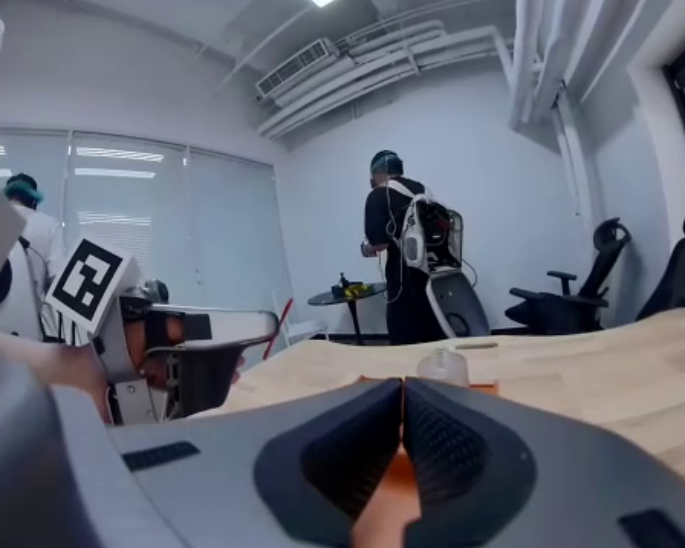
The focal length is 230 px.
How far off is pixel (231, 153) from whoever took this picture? Roughly 8 ft from the viewpoint.
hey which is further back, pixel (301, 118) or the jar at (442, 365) That would be pixel (301, 118).
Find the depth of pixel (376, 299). Looks like 8 ft.
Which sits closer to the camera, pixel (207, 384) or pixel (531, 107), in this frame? Going with pixel (207, 384).
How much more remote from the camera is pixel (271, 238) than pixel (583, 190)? Estimated 6 ft.
